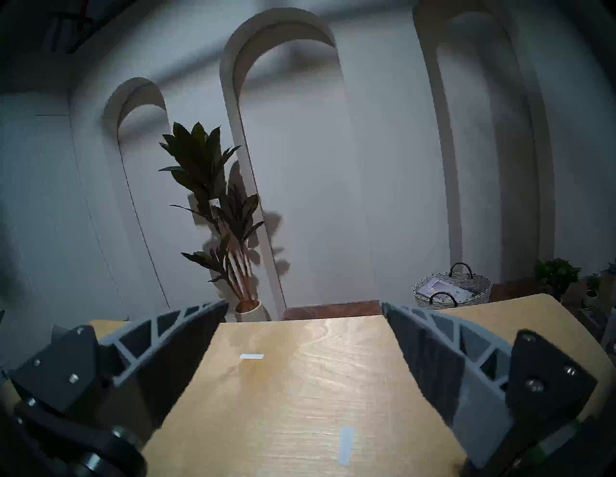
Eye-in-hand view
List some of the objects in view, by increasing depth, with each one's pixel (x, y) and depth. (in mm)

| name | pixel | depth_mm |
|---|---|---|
| white tape strip | [347, 433] | 225 |
| white wicker basket | [481, 286] | 1178 |
| tall green potted plant | [199, 156] | 1376 |
| white plant pot | [259, 313] | 1718 |

